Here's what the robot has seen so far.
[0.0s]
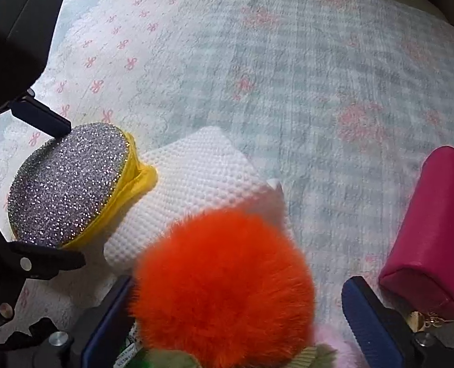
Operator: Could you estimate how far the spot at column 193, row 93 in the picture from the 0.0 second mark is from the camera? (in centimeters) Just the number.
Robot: 21
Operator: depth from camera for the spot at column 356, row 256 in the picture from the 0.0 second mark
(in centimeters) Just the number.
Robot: 15
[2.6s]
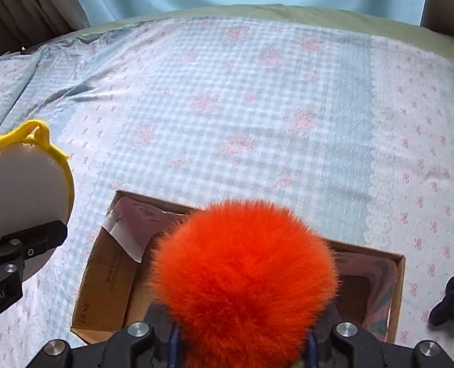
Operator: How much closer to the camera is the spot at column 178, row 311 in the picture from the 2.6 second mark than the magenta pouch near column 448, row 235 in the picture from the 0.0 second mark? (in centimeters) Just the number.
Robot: 3
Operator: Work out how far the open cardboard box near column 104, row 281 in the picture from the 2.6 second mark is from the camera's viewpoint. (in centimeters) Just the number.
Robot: 30
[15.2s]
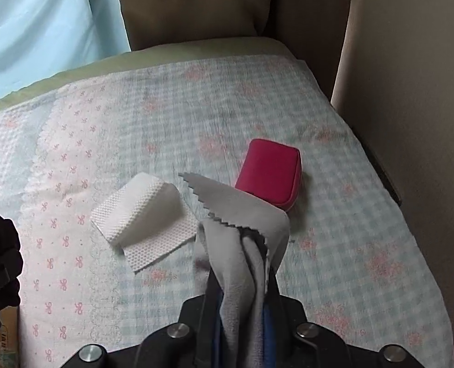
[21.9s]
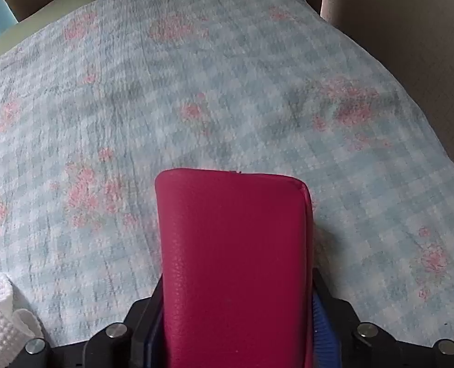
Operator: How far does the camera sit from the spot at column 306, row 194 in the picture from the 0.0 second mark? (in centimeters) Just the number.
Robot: 17
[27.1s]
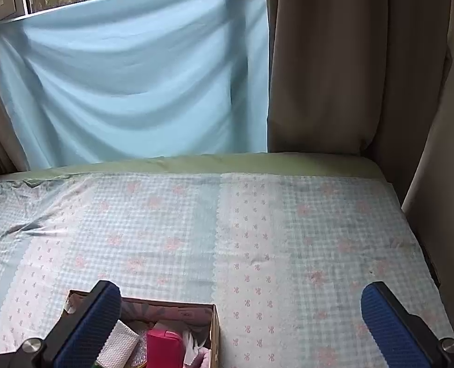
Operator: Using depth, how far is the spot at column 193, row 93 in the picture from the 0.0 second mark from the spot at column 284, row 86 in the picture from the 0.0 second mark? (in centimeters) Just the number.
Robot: 7
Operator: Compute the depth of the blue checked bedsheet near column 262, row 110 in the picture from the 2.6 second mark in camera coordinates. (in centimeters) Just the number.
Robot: 44
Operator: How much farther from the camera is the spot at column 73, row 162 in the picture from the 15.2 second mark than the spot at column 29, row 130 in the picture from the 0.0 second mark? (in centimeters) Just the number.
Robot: 19
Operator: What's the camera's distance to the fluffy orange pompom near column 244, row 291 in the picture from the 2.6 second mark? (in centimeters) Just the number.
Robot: 8
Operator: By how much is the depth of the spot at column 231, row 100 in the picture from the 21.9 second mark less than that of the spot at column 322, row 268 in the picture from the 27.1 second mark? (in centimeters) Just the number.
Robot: 43
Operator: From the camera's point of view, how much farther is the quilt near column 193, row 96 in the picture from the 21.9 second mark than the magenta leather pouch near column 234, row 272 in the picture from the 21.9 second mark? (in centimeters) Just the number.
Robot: 9
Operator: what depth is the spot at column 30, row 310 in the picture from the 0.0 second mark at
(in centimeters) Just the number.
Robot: 15
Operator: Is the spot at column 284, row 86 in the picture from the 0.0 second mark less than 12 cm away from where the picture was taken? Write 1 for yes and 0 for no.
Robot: 0
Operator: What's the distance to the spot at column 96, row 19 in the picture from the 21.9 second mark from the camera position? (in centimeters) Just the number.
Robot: 24
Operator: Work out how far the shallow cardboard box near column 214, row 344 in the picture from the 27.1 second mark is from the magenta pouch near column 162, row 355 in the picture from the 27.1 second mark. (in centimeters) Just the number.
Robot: 10
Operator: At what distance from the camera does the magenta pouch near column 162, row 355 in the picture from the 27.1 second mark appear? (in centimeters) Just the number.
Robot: 43
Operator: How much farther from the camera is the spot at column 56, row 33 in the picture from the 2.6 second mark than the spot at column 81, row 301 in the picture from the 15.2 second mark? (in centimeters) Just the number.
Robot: 60
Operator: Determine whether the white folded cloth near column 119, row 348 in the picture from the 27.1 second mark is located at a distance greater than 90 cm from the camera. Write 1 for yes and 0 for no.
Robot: 0
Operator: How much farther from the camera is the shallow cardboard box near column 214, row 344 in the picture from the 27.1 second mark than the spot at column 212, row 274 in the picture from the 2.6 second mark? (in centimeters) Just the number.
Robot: 33
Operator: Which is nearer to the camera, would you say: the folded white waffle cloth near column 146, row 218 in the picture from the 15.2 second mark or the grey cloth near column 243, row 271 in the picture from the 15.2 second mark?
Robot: grey cloth
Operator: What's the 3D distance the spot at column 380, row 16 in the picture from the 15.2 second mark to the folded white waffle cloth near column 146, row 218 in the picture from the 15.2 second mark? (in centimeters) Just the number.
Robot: 57
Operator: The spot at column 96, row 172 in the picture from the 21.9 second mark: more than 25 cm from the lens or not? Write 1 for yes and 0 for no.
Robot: 0
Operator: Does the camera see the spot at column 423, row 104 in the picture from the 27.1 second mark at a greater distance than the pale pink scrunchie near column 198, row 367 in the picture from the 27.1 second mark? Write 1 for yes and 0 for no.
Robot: 1
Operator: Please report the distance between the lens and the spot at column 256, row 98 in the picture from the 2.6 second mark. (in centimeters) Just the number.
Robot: 46
